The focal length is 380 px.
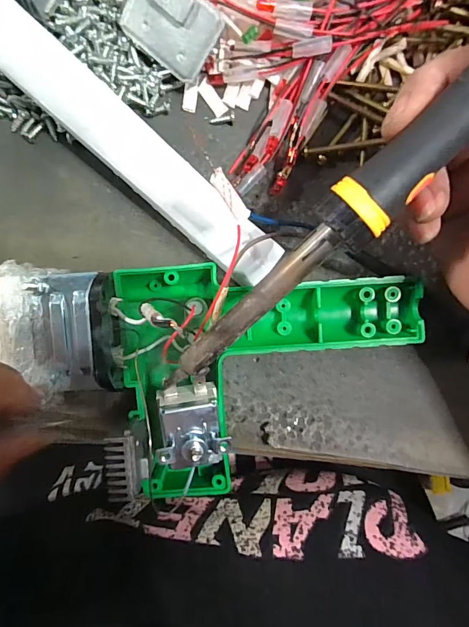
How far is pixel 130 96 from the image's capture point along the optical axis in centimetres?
19.7

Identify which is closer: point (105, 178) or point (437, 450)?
point (105, 178)

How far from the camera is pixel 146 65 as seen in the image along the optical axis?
201 millimetres

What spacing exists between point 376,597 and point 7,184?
280 mm

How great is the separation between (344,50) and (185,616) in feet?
0.922

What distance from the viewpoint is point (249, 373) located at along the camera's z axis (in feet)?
0.716

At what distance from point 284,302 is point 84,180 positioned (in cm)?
12.7

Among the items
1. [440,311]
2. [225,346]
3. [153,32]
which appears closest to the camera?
[225,346]

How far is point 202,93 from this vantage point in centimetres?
20.8

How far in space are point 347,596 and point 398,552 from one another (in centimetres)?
4.0

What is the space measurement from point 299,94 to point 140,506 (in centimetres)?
24.0

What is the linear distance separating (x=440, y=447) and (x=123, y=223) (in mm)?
228

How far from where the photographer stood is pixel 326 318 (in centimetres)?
20.2

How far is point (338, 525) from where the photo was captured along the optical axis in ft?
0.664

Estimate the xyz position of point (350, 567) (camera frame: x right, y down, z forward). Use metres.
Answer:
(0.057, 0.125, 0.185)

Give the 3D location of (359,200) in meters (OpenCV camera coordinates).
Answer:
(0.043, -0.039, 0.136)

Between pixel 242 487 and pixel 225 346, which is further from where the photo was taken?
pixel 242 487

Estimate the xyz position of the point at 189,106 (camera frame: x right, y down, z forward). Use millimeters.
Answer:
(-25, -111, 208)

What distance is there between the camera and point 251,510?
20.8 centimetres

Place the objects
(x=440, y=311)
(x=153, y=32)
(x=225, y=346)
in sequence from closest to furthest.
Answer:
(x=225, y=346), (x=153, y=32), (x=440, y=311)

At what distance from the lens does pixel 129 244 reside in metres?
0.211

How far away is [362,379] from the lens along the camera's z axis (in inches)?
8.84
